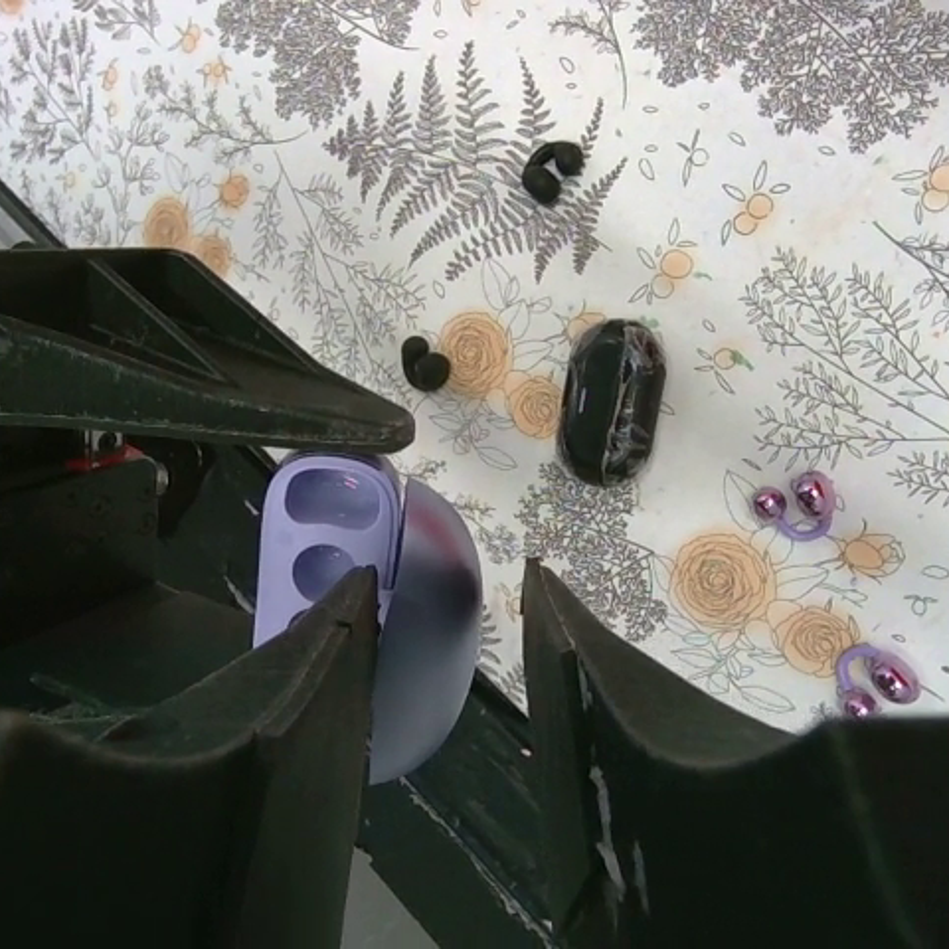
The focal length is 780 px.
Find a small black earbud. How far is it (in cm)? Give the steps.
Location: (542, 182)
Edge pixels: (531, 192), (573, 143)
Size in the image = √((573 − 531)² + (192 − 143)²) = 65 px
Real size ≈ 2.6 cm
Distance = focal length × real size ÷ size in the image = 780 × 2.6 ÷ 65 = 31.2 cm
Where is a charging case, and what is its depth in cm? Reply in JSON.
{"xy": [341, 513], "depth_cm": 15.6}
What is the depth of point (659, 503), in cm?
32.2
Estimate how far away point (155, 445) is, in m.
0.449
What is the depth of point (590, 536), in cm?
33.8
